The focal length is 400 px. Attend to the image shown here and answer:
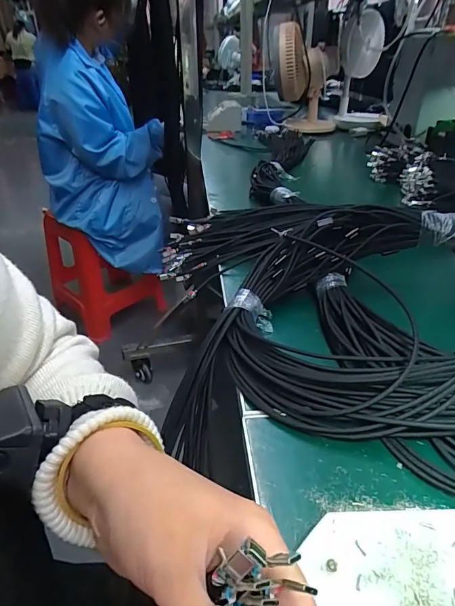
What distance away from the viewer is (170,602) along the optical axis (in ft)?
0.468

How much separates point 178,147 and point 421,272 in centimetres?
122.3

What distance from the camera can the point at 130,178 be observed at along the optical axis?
1427 mm

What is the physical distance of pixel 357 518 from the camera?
24.2 centimetres

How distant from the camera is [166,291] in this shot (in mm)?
1857

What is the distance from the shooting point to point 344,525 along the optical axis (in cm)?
23.8

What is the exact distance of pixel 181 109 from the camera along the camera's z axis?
1368 mm

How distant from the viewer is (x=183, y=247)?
24.20 inches

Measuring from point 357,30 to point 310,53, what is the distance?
152 mm

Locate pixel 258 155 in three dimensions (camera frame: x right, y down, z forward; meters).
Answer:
(0.092, -0.442, 1.188)

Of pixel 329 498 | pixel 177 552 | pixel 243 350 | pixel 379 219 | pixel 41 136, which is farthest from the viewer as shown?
pixel 41 136

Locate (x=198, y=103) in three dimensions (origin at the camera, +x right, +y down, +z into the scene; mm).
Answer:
(-111, -773, 1536)

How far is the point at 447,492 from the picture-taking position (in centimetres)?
26.8

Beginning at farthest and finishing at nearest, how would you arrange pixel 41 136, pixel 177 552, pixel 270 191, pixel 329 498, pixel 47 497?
pixel 41 136
pixel 270 191
pixel 329 498
pixel 47 497
pixel 177 552

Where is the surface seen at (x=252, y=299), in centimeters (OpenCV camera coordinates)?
(2.6, -0.4, 42.4)

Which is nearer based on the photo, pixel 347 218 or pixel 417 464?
pixel 417 464

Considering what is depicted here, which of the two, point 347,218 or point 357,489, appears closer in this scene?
point 357,489

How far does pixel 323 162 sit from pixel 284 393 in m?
1.188

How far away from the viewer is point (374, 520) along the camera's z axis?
241 millimetres

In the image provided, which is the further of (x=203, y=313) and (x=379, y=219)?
(x=203, y=313)

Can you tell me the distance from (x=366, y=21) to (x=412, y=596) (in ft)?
4.658

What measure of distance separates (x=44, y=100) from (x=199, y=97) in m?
0.591

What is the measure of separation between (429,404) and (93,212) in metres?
1.395
